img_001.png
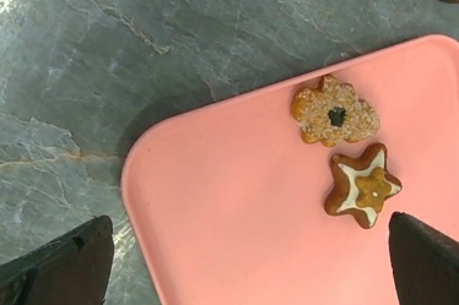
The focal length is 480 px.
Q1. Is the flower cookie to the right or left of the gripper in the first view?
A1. right

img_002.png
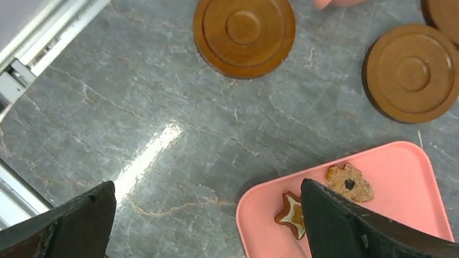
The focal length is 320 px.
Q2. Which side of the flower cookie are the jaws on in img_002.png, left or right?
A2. left

